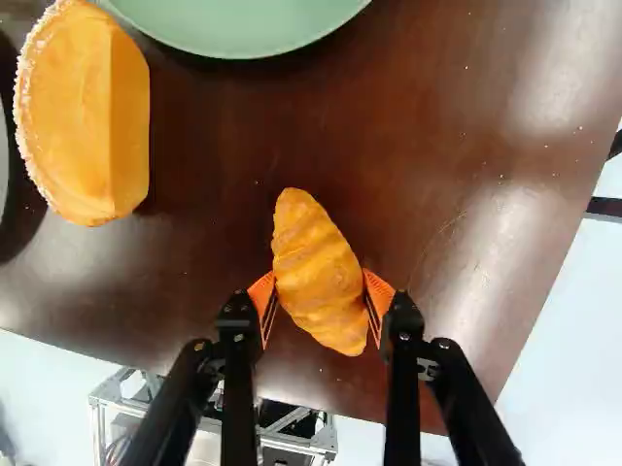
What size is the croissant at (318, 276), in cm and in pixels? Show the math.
Real span ≈ 11.6 cm
Endpoints: (307, 192), (327, 346)
Span in the image = √((327 − 307)² + (346 − 192)²) = 155 px
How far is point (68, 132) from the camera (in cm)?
13.0
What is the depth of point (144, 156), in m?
0.173
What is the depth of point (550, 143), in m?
0.175
